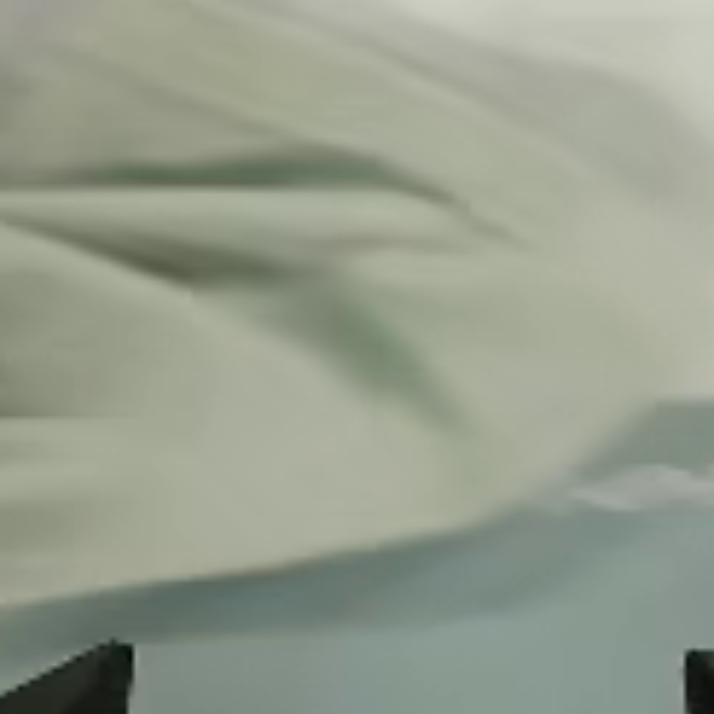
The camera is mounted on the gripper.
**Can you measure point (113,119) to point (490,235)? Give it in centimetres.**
Somewhere around 8.0 centimetres.

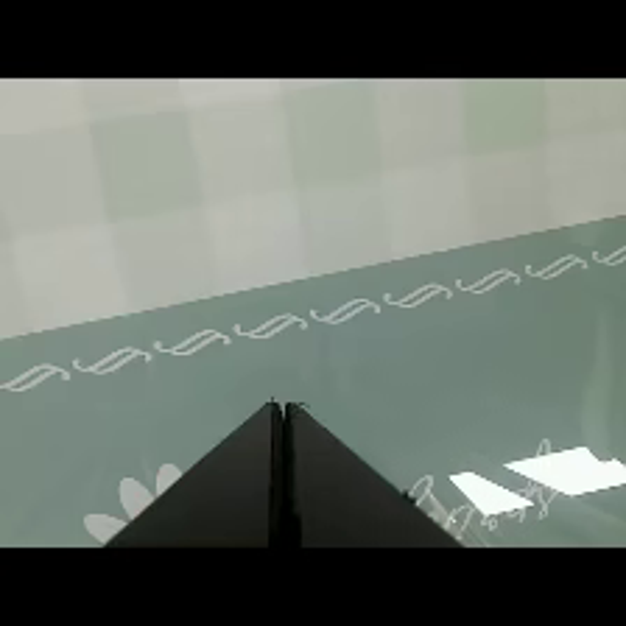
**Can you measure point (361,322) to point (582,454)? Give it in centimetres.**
Somewhere around 14.6 centimetres.

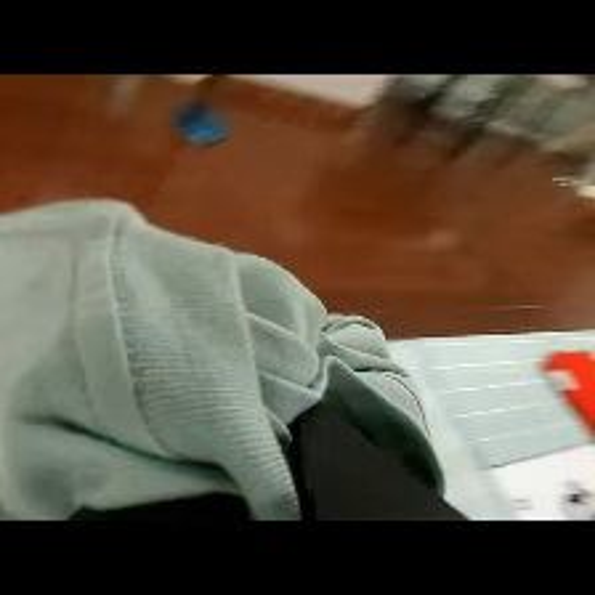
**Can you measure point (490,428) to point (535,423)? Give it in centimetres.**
Somewhere around 13.0 centimetres.

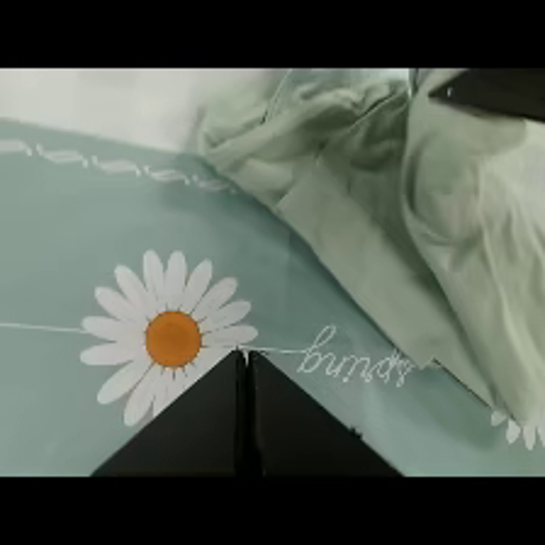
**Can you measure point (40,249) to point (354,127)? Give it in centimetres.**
Somewhere around 23.3 centimetres.

